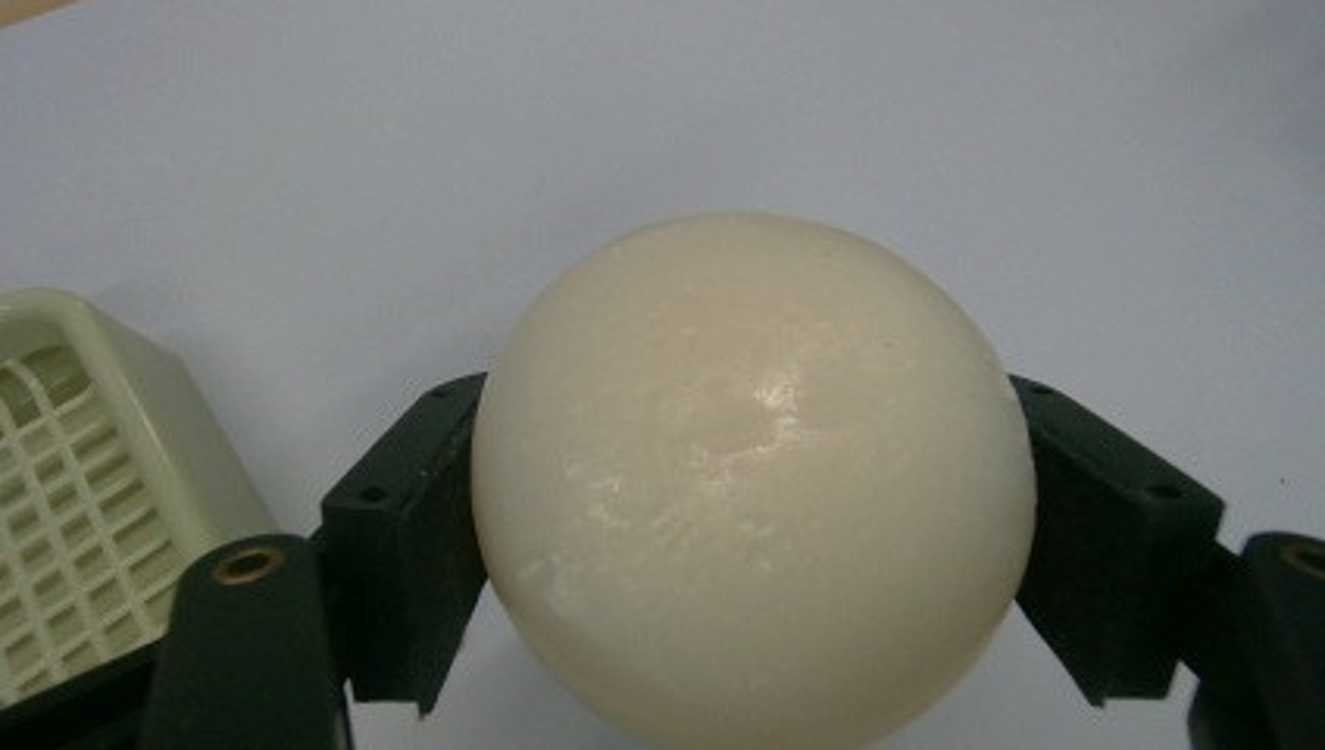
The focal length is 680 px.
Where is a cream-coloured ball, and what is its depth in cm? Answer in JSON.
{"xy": [757, 476], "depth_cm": 6.6}
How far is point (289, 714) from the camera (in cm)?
4.9
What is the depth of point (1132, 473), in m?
0.071
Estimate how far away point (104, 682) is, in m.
0.059
